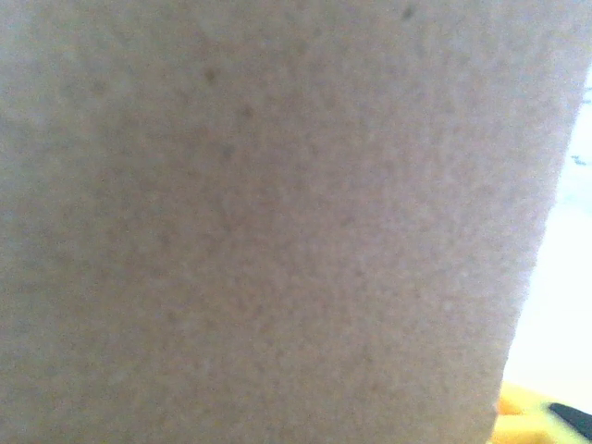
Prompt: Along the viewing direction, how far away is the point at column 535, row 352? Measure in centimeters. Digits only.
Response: 13.4

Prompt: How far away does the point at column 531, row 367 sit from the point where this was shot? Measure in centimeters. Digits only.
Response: 13.7

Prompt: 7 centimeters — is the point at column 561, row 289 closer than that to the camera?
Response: No

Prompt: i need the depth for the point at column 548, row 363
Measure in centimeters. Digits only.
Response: 13.1

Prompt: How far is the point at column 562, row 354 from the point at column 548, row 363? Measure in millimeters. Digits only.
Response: 7

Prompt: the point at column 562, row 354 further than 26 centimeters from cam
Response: No

